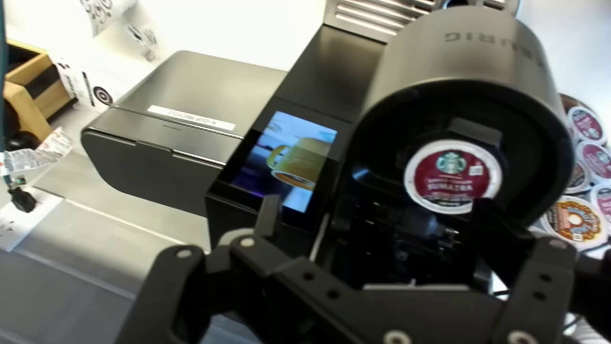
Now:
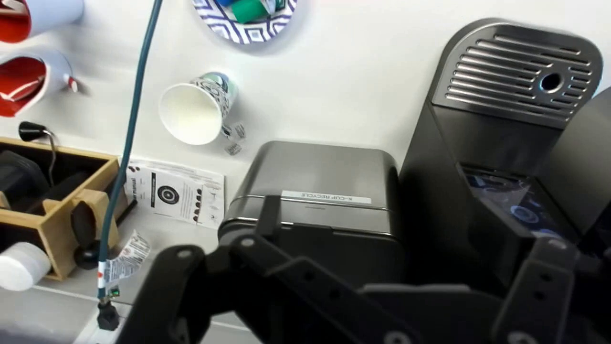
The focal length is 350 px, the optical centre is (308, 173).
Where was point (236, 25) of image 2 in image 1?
out of view
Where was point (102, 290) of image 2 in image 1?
[7, 177]
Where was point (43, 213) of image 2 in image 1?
out of view
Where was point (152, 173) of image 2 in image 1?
[83, 72]
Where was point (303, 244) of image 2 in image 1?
[153, 162]
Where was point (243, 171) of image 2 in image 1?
hidden
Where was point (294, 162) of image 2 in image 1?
[186, 76]
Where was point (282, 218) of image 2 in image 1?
[132, 133]
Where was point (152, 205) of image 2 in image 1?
[93, 104]
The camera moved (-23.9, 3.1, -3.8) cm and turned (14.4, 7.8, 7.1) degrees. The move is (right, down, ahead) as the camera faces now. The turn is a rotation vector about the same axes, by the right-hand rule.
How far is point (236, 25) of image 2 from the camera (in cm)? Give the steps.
Same point in image 1: out of view, so can't triangulate
Estimated depth ≈ 49.4 cm
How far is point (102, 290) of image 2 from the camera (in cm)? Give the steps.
Same point in image 1: (7, 177)
Lens distortion: small
With the camera's turn undone = (7, 177) rotated by (-14.4, -7.8, -7.1) degrees = (-99, 324)
Shift in x = -99 - 102 = -201 px
Pixels from centre = -99 - 308 = -407 px
Depth = (focal length × move right - pixels from centre × move ahead) / shift = (350 × (-23.9) - (-407) × (-3.8)) / (-201) = (-8365 - 1546.6) / (-201) = -9911.6 / (-201) = 49.3 cm
